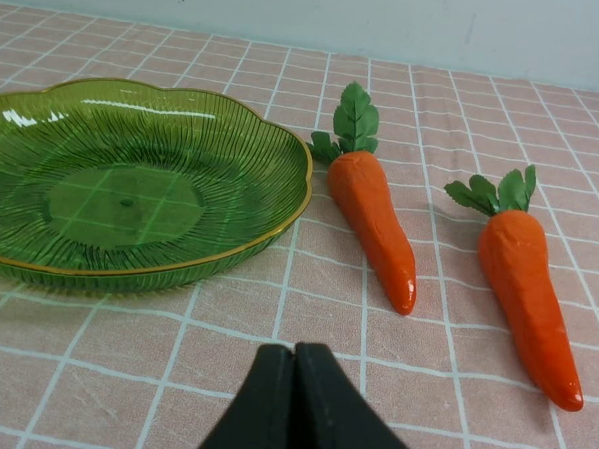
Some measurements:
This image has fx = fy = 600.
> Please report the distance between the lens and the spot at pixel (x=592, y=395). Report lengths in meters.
0.324 meters
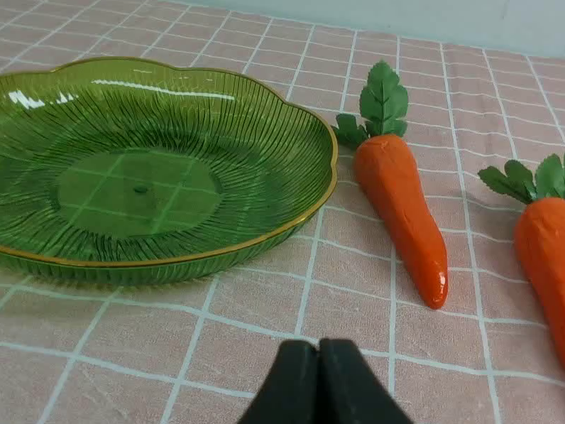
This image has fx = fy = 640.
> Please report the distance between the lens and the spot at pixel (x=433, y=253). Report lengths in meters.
0.366 meters
